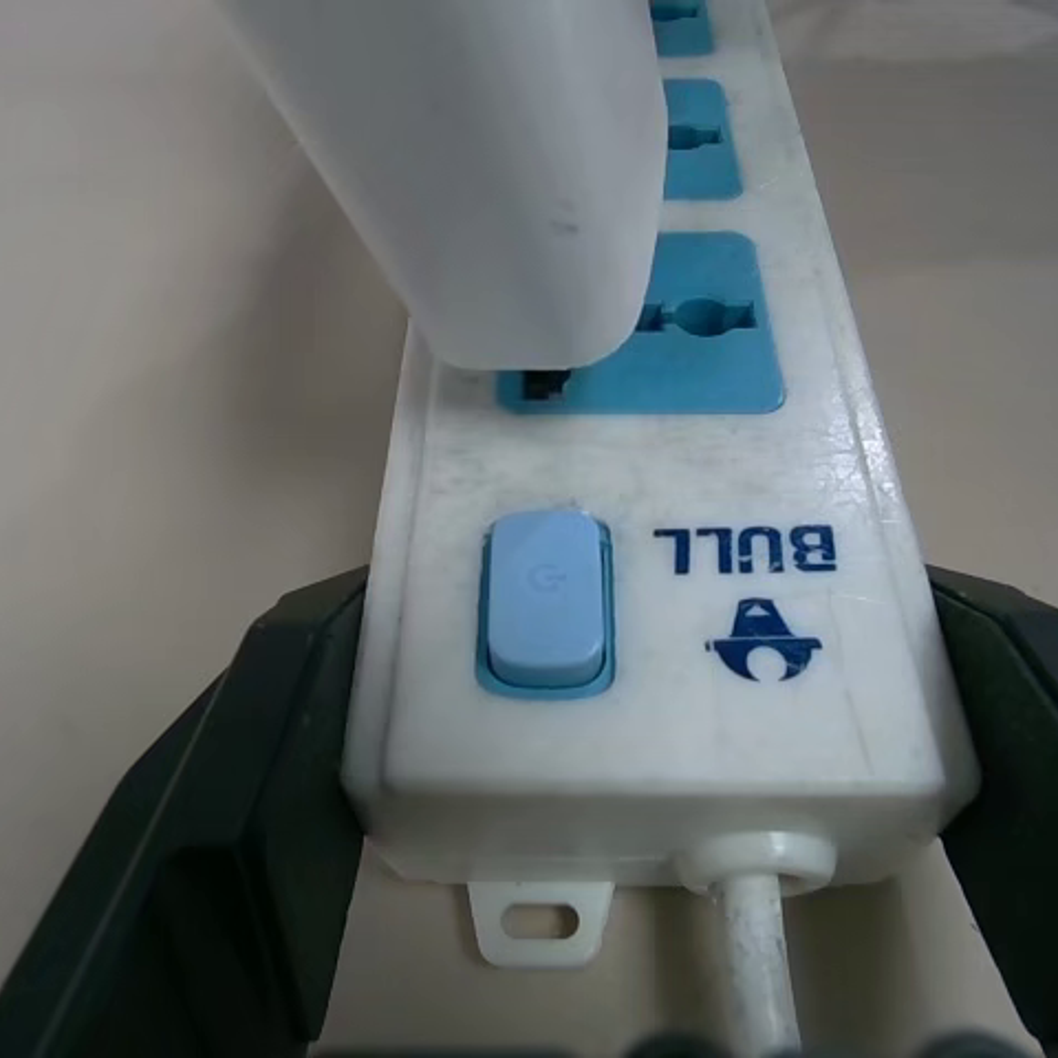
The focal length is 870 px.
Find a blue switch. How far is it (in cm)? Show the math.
Pixel: (543, 598)
Endpoints: (545, 510), (545, 697)
Apparent span = 697 - 510 = 187 px
Real span ≈ 1.9 cm
Depth = focal length × real span / apparent span = 870 × 1.9 / 187 = 8.8 cm
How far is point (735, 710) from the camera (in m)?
0.08
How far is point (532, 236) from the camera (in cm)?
7.3
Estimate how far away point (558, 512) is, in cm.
8.7
